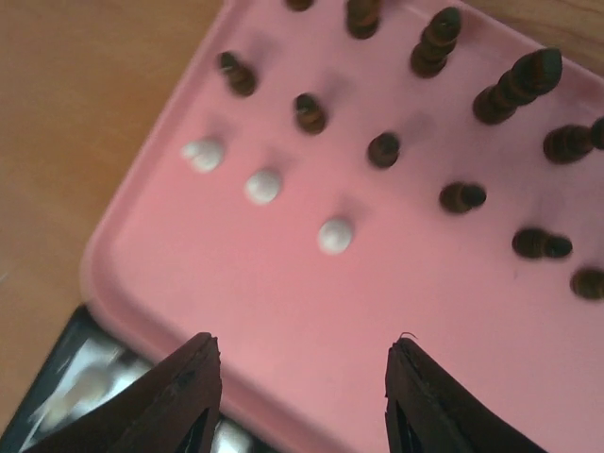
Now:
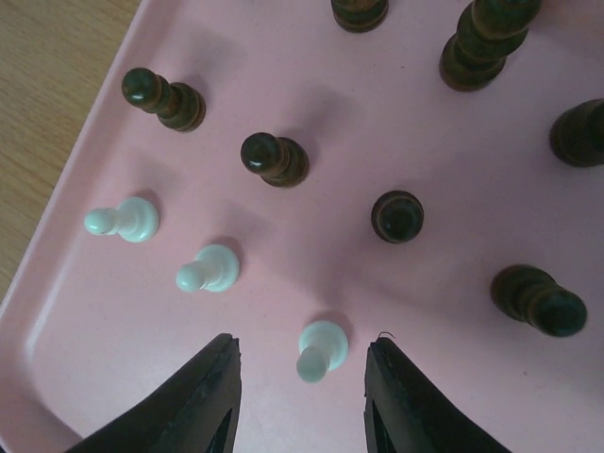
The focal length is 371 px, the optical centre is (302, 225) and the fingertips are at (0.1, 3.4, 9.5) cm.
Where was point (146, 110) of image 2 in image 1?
[231, 78]
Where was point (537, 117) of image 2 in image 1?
[464, 96]
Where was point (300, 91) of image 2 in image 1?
[322, 73]
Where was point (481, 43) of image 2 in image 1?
[432, 48]
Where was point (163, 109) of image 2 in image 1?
[239, 77]
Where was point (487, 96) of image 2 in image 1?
[436, 81]
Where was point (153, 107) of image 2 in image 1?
[235, 75]
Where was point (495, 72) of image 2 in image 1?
[441, 66]
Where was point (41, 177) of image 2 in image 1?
[131, 128]
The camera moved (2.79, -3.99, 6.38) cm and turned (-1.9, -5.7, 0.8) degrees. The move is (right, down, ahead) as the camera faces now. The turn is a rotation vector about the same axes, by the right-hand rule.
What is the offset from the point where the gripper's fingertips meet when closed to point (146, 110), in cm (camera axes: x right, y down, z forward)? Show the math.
Same point in image 1: (231, 78)
Lens distortion: small
Without the rotation = (231, 78) rotated by (1.9, 5.7, -0.8) degrees = (266, 67)
Disparity in x = 266 − 146 = 120 px
Pixels from centre = 266 − 302 = -36 px
Depth = (focal length × move right − pixels from centre × move ahead) / disparity = (371 × 2.79 − (-36) × 6.38) / 120 = (1035.09 − (-229.68)) / 120 = 1264.77 / 120 = 10.5 cm
Right of the camera = (x − centre x) × depth / focal length = (146 − 302) × 10.5 / 371 = -4.4 cm
Down from the camera = (y − centre y) × depth / focal length = (110 − 225) × 10.5 / 371 = -3.3 cm
Offset = (right, down, depth) − fingertips = (-4.4, -3.3, 10.5) − (0.1, 3.4, 9.5) = (-4.5, -6.7, 1.0) cm
Between the fingers? no
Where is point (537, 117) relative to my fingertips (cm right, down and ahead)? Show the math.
Same point in image 1: (464, 96)
Lens distortion: small
Without the rotation = (464, 96) rotated by (1.9, 5.7, -0.8) degrees = (510, 72)
Disparity in y = 72 − 117 = -45 px
Pixels from centre = 72 − 225 = -153 px
Depth = (focal length × move down − pixels from centre × move ahead) / disparity = (371 × (-3.99) − (-153) × 6.38) / (-45) = (-1480.29 − (-976.14)) / (-45) = -504.15 / (-45) = 11.2 cm
Right of the camera = (x − centre x) × depth / focal length = (537 − 302) × 11.2 / 371 = 7.1 cm
Down from the camera = (y − centre y) × depth / focal length = (117 − 225) × 11.2 / 371 = -3.3 cm
Offset = (right, down, depth) − fingertips = (7.1, -3.3, 11.2) − (0.1, 3.4, 9.5) = (7.0, -6.7, 1.7) cm
Between the fingers? no
